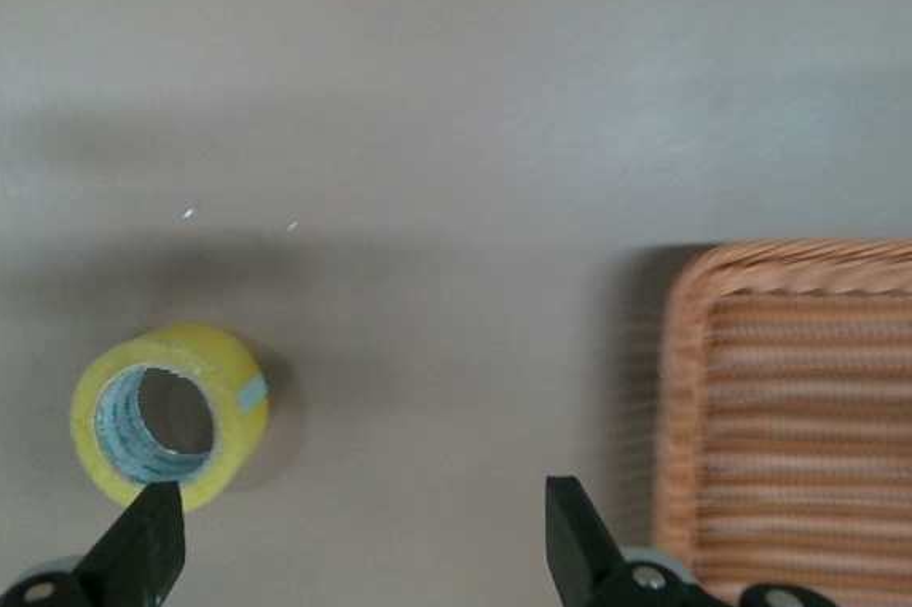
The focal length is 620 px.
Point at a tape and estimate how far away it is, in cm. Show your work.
Location: (123, 458)
Endpoints: (132, 340), (212, 498)
Span in the image = √((212 − 132)² + (498 − 340)²) = 177 px
True span ≈ 10.1 cm
Distance = focal length × true span / span in the image = 620 × 10.1 / 177 = 35.4 cm
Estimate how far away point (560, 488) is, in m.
0.141
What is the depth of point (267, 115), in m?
0.377
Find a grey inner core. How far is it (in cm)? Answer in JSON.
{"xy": [152, 421], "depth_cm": 39.6}
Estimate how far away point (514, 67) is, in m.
0.360
